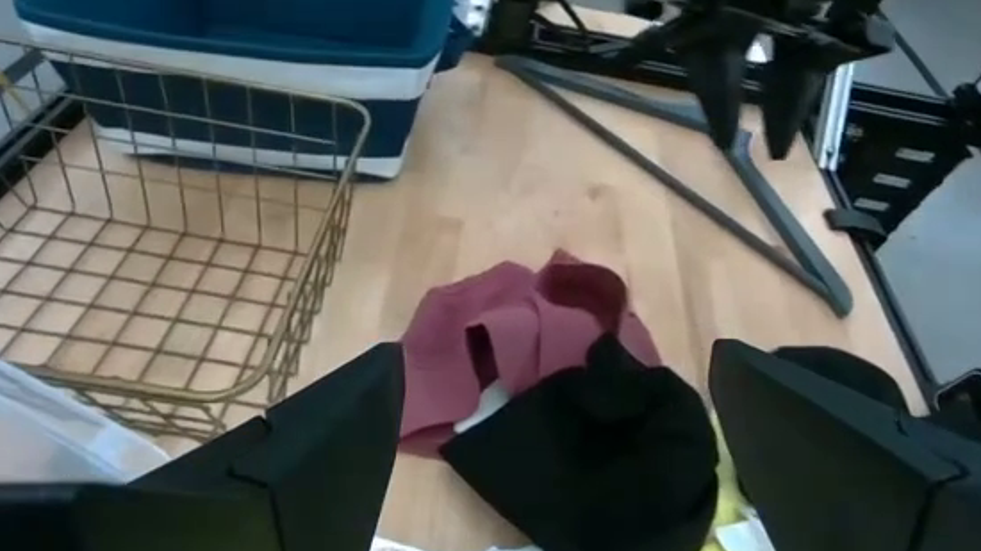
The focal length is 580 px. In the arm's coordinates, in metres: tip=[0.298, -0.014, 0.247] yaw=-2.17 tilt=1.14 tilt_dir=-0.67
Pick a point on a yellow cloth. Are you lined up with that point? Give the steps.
Yellow cloth: at (728, 512)
Where the gripper would land if lowered straight down: below the picture
Error right in the picture ≈ 0.145 m
Error up in the picture ≈ 0.058 m
Picture right, in the arm's axes = (cos(yaw), sin(yaw)) = (cos(-2.17), sin(-2.17)) = (-0.564, -0.826)
Picture up, in the arm's axes = (-sin(yaw), cos(yaw)) = (0.826, -0.564)
Move = error right × picture right + error up × picture up = 0.145 × (-0.564, -0.826) + 0.058 × (0.826, -0.564) = (-0.034, -0.152) m
New position = tip + move = (0.298, -0.014) + (-0.034, -0.152) = (0.264, -0.166) m
Length of the move = √((-0.034)² + (-0.152)²) = 0.156 m
Lined up (within 0.02 m)? 0.156 ≥ 0.02, so no
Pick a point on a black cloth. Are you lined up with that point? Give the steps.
Black cloth: at (589, 460)
Where the gripper would land if lowered straight down: below the picture
Error right in the picture ≈ 0.071 m
Error up in the picture ≈ 0.082 m
Picture right, in the arm's axes = (cos(yaw), sin(yaw)) = (cos(-2.17), sin(-2.17)) = (-0.564, -0.826)
Picture up, in the arm's axes = (-sin(yaw), cos(yaw)) = (0.826, -0.564)
Move = error right × picture right + error up × picture up = 0.071 × (-0.564, -0.826) + 0.082 × (0.826, -0.564) = (0.028, -0.105) m
New position = tip + move = (0.298, -0.014) + (0.028, -0.105) = (0.326, -0.119) m
Length of the move = √(0.028² + (-0.105)²) = 0.109 m
Lined up (within 0.02 m)? 0.109 ≥ 0.02, so no
